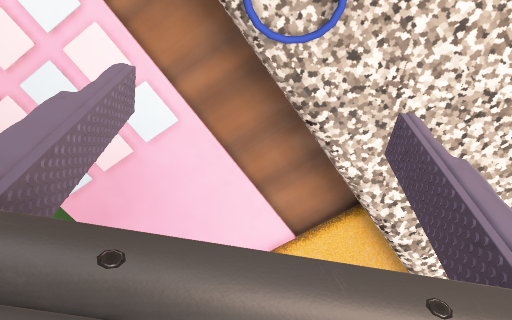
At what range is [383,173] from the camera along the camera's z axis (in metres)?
0.346

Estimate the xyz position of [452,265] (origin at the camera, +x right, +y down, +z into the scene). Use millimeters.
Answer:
(64, 34, 135)

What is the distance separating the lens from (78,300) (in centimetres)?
6.3

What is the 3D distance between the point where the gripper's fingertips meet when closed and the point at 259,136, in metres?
0.180

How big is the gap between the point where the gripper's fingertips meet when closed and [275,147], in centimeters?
18.6

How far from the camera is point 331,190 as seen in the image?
412mm

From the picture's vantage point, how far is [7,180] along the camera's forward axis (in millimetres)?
104

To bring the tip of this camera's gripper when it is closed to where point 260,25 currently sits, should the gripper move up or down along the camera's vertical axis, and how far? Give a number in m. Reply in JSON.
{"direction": "up", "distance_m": 0.068}

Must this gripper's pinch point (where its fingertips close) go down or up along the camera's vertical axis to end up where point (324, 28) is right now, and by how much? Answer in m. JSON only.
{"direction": "up", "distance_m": 0.066}

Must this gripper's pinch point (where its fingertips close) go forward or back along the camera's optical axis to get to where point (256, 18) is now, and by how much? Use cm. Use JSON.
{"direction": "forward", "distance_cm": 7.6}

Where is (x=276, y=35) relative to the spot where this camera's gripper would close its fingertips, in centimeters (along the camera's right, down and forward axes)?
(1.0, -6.3, 8.3)

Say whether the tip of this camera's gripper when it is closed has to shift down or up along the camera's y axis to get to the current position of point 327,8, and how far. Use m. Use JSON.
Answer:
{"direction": "up", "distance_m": 0.080}

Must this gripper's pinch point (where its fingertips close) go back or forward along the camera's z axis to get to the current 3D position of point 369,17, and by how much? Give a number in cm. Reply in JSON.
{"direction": "forward", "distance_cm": 8.1}

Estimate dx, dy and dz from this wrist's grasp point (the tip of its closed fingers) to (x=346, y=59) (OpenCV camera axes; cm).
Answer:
(6.1, -4.9, 9.5)

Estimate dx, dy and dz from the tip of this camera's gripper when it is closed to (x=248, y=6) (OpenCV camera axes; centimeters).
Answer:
(-1.0, -7.9, 7.2)

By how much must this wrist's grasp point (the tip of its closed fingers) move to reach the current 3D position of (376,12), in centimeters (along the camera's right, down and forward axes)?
(7.8, -7.7, 7.9)

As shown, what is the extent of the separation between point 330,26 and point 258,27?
0.049 metres

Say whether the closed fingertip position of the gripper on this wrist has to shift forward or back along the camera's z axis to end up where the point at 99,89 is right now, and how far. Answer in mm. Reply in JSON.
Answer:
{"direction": "back", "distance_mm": 43}
